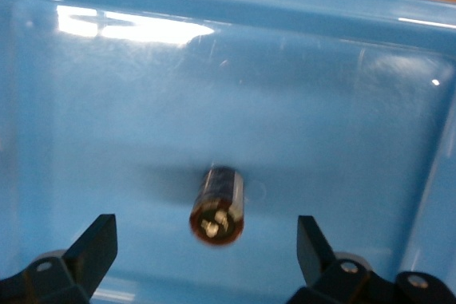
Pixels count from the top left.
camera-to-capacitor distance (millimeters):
164
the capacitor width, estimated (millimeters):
27
